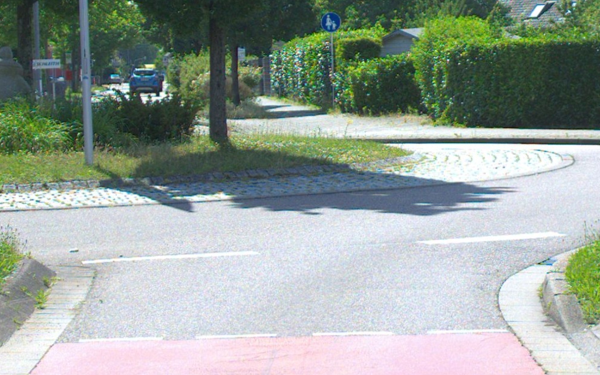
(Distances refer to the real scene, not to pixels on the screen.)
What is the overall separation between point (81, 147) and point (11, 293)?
1377cm

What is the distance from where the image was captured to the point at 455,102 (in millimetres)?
51948

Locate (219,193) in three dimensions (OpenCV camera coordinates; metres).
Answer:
(-0.93, 0.06, 23.88)

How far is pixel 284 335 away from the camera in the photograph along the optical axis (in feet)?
41.8

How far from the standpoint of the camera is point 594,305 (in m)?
13.4

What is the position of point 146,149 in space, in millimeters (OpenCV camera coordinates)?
(-2106, -527, 28438)

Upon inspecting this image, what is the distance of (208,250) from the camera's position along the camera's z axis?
59.5 feet

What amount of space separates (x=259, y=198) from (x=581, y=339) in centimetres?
1109

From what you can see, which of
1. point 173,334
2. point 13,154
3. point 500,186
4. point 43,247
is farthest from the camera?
point 13,154

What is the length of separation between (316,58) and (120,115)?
147 ft

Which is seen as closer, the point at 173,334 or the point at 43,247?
the point at 173,334

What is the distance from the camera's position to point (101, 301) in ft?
49.2

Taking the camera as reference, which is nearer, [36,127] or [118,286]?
[118,286]

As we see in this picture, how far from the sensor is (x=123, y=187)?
2481 cm

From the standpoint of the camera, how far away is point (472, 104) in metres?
49.9

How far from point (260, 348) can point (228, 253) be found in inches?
226

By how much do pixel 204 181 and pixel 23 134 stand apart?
4.23 metres

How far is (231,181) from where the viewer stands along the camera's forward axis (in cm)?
2544

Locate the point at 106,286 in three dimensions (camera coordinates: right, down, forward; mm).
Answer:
(-1489, 755, 15963)

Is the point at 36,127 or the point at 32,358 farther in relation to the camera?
the point at 36,127

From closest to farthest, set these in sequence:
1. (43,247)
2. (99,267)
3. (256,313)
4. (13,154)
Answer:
(256,313) < (99,267) < (43,247) < (13,154)

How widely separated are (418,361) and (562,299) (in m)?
3.20

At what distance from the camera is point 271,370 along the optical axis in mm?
11378
